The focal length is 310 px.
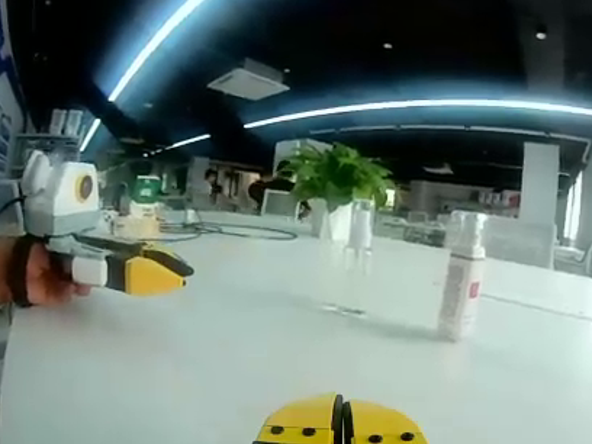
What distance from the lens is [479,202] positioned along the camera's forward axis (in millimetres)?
4565

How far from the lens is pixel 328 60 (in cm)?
326.5

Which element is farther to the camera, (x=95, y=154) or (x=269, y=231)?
(x=95, y=154)

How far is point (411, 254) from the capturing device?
2.660 feet

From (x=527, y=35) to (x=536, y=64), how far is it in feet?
1.60

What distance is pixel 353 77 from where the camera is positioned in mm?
3539

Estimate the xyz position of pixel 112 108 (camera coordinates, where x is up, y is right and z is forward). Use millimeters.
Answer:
(2123, -3448, 4662)

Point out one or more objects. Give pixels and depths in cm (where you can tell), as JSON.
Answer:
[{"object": "opaque white pump bottle", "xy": [462, 277], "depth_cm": 24.1}, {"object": "clear bottle", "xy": [351, 274]}, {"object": "potted plant", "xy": [335, 179], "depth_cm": 90.9}, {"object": "white table", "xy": [569, 372], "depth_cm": 15.7}]

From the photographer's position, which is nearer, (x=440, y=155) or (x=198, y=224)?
(x=198, y=224)

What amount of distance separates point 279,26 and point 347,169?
2.65 metres

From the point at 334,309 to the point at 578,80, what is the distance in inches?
147.11

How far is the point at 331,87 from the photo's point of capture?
3.88m

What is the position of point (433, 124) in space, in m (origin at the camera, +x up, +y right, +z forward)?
(1.602, 2.097, 4.351)

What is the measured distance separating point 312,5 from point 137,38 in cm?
215.1

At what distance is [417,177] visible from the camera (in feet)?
16.38

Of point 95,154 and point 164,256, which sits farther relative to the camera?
point 95,154

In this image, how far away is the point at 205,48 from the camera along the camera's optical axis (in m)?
3.21

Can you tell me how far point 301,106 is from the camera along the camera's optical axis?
14.961 ft
